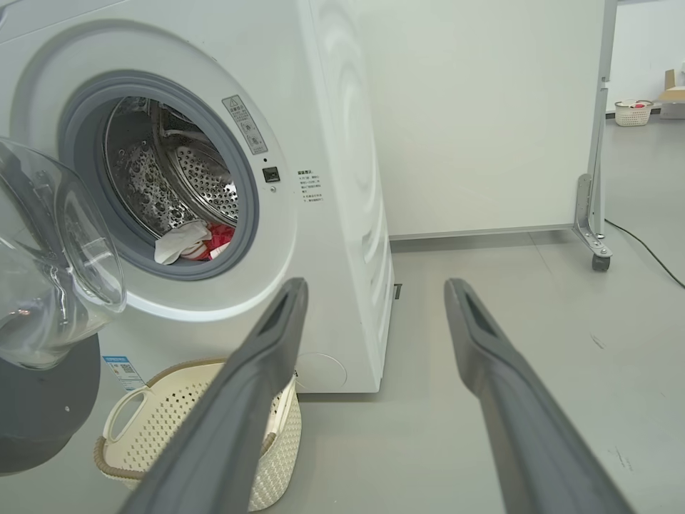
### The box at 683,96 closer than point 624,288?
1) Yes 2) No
2)

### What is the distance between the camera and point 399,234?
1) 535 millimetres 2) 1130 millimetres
2)

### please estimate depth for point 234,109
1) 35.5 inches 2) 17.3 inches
2)

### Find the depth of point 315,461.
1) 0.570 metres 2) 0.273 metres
1)

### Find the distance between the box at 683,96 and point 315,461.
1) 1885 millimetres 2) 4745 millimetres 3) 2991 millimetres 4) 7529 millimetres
3)

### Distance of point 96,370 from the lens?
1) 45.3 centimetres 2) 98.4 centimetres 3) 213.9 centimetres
1)

